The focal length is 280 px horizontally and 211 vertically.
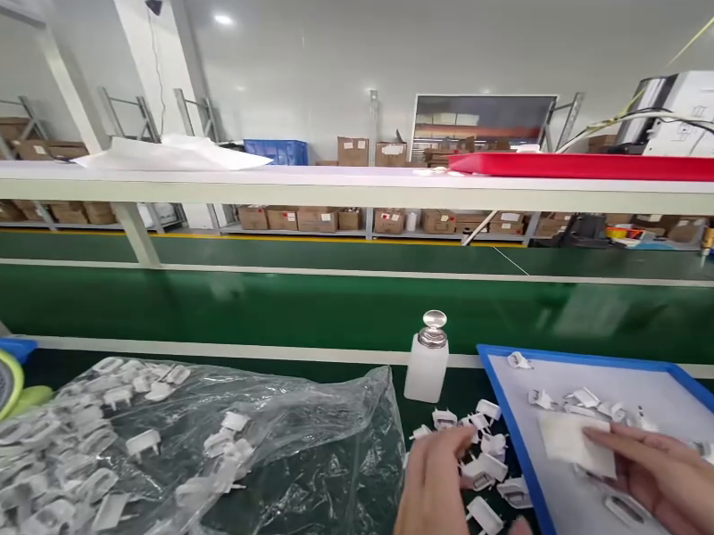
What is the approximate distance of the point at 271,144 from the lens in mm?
2719

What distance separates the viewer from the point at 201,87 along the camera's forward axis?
2.815 meters

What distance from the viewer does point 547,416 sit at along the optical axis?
0.304 meters

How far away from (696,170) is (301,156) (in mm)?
3133

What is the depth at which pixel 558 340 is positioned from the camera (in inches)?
56.50

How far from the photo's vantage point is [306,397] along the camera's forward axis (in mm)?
419

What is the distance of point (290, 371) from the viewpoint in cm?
61.6

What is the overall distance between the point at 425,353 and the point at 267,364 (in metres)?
0.363

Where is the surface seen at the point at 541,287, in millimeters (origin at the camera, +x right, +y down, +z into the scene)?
(972, 135, 1446)

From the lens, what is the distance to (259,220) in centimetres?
348.1

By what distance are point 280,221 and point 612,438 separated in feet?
11.539

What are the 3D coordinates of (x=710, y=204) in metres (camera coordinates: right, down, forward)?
(0.502, -0.119, 0.367)

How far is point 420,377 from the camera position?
0.450 m

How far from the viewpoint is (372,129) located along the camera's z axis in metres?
2.648

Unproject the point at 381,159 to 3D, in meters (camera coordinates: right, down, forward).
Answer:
(0.255, -1.475, 2.765)
